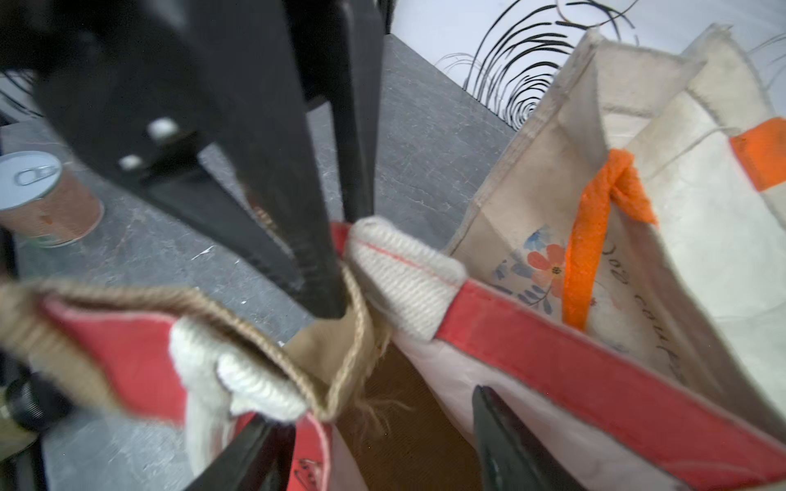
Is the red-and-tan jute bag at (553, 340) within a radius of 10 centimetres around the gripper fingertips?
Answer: yes
